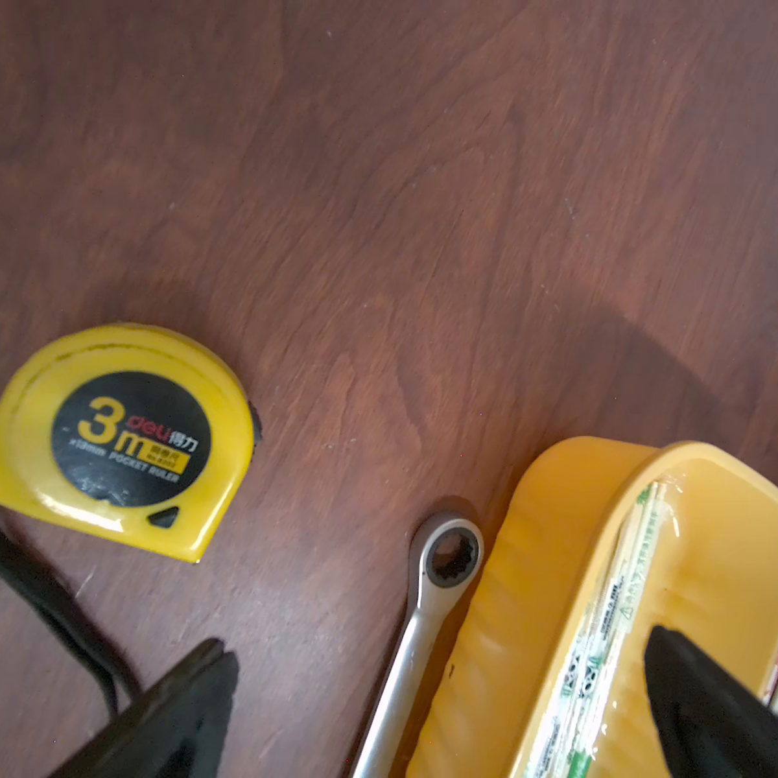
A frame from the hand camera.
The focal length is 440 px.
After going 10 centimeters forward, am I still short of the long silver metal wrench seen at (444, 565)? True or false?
false
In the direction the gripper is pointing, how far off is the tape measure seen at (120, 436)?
Still 3.3 centimeters.
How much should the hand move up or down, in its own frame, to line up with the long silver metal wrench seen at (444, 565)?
The up/down move of the end effector in its own frame that lines it up with the long silver metal wrench seen at (444, 565) is 6.3 centimeters down.
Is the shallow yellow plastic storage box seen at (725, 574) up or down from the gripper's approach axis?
For pointing at the shallow yellow plastic storage box seen at (725, 574), the required vertical shift in the tool frame is down.
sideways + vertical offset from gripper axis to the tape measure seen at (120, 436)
The alignment correction needed for the tape measure seen at (120, 436) in the end effector's frame is 8.4 centimeters to the left and 2.9 centimeters up.
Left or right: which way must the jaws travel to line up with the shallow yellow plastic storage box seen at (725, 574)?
Right for the shallow yellow plastic storage box seen at (725, 574).
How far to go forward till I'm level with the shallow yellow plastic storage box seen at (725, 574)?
Around 10.3 centimeters forward.
